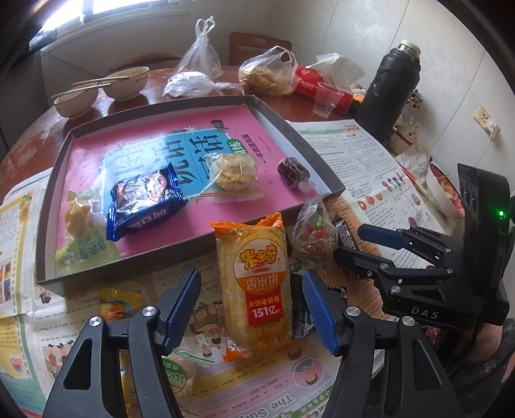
If the image were wrongly displayed as its mirror image, which way would one look from the orange rice-cracker pack at (x=253, y=258) to find the blue biscuit pack at (x=145, y=199), right or left?
right
Rotate this picture by 180°. Which side is the orange rice-cracker pack at (x=253, y=258) on relative to the blue biscuit pack at (x=145, y=199), left or right?
left
